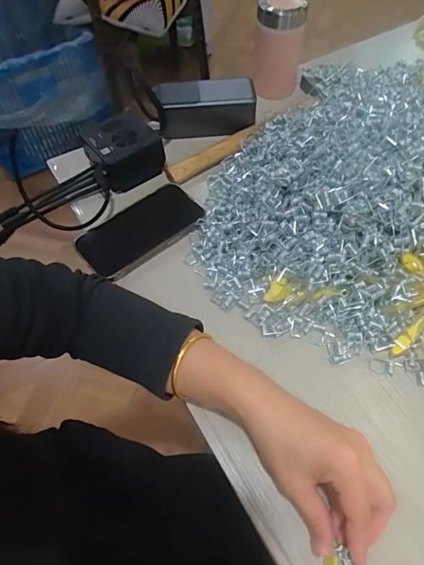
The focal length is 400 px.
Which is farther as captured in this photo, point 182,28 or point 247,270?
point 182,28

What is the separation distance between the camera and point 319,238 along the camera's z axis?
40.1 cm

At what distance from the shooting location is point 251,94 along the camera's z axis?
0.536 metres

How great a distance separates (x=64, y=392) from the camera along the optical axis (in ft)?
3.867

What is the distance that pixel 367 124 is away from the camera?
430 millimetres

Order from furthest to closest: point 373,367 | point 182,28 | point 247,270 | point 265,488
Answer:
point 182,28
point 247,270
point 373,367
point 265,488

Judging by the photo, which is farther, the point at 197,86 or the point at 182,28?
the point at 182,28

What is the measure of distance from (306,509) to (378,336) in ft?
0.599

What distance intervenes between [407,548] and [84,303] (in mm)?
336

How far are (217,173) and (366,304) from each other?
0.834 feet

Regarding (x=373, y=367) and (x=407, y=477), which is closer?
(x=407, y=477)

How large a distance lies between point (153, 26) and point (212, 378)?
4.278ft

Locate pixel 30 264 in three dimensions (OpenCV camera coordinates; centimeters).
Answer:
(-15.1, -1.4, 33.8)

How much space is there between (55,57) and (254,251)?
118.4cm

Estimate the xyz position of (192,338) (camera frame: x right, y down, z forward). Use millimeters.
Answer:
(-17, 49, 341)

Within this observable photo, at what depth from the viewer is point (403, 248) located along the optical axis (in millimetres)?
391

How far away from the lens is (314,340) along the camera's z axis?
1.297ft

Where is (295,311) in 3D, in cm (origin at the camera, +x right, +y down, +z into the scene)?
(8.6, 3.1, 40.5)

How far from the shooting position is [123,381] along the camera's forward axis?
1.196 m

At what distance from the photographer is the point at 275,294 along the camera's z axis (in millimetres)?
409

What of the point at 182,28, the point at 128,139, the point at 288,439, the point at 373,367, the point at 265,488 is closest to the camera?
the point at 288,439

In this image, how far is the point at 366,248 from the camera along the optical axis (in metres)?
0.397

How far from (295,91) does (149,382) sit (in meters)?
0.528
